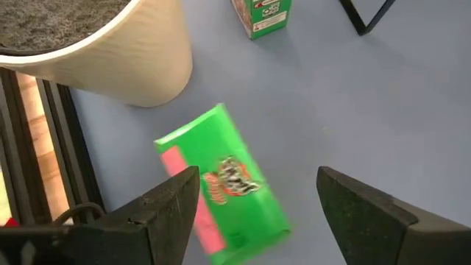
Query: In the left-right direction, how far is the green box at column 263, row 14 from the fingers? (Unit: mm) Just the number. Use signs: + is right.
Result: 15
Query: What forward advance puts the fingertips level with the green box at column 263, row 14? (Unit: mm) Just the number.
Result: 159
